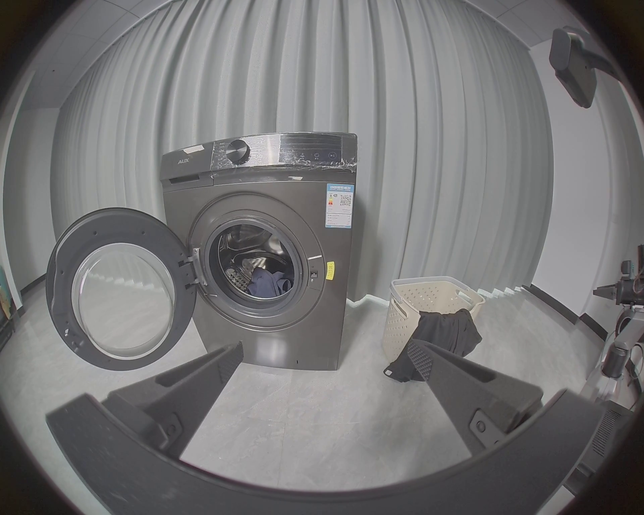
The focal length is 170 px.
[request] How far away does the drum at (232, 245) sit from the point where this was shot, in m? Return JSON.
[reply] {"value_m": 0.79}
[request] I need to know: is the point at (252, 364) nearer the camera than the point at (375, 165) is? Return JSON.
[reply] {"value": true}
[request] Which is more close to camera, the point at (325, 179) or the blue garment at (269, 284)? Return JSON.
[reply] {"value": "point at (325, 179)"}
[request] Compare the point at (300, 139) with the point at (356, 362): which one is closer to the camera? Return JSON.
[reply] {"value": "point at (300, 139)"}
